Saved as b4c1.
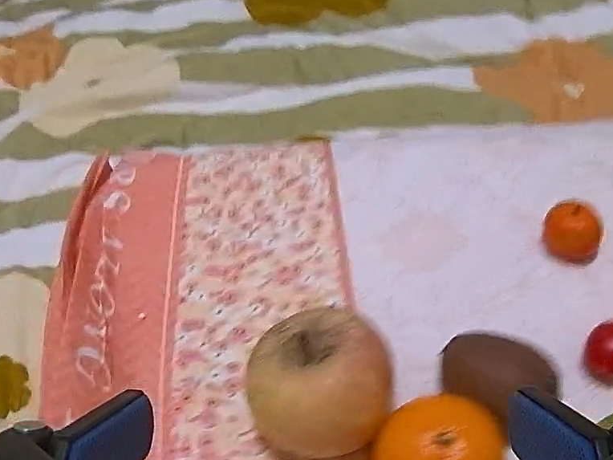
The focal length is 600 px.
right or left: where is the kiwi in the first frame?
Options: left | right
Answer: right
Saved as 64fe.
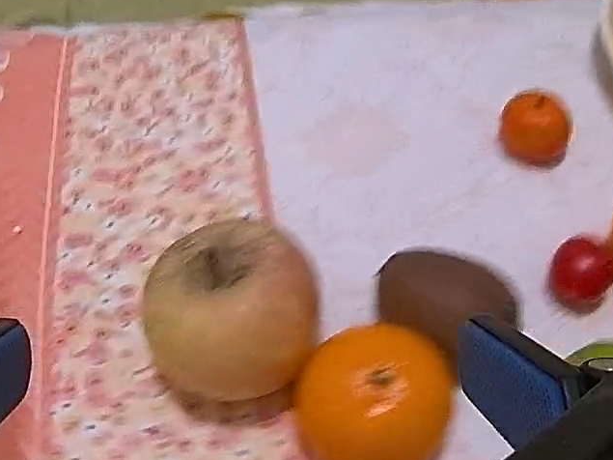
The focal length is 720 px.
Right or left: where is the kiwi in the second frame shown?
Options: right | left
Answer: right
